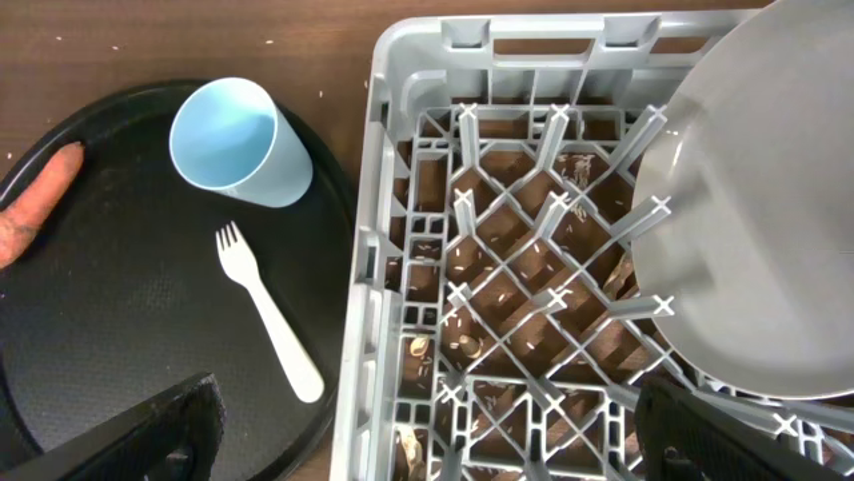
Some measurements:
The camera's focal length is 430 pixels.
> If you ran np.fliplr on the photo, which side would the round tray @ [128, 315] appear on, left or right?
Right.
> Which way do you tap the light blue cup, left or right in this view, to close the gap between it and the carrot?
Left.
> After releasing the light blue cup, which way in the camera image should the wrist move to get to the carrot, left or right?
Left.
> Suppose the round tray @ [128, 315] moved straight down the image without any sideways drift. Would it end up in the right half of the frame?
No.
